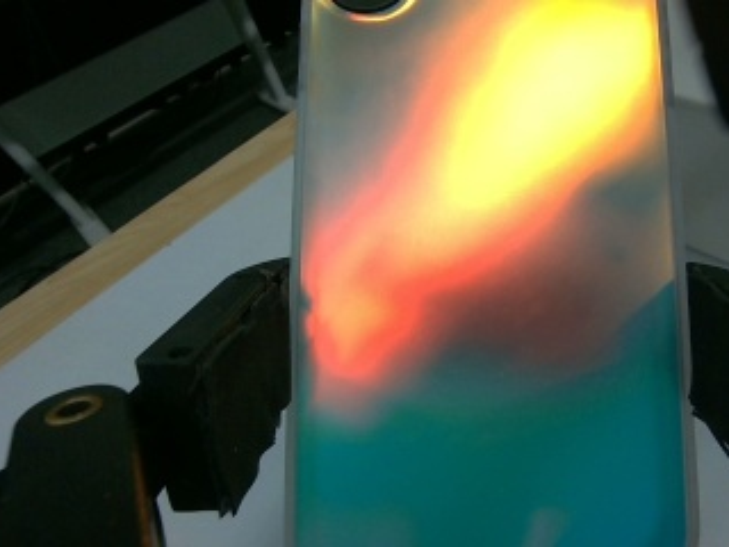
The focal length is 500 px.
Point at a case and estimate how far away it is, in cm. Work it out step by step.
Location: (488, 415)
Edges: (295, 273), (682, 273)
Size in pixels = 682 - 295 = 387 px
True size: about 6.7 cm
Distance from the camera = focal length * true size / size in pixels = 500 * 6.7 / 387 = 8.7 cm
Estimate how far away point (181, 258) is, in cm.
35.6
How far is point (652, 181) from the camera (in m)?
0.085
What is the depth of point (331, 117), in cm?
8.7
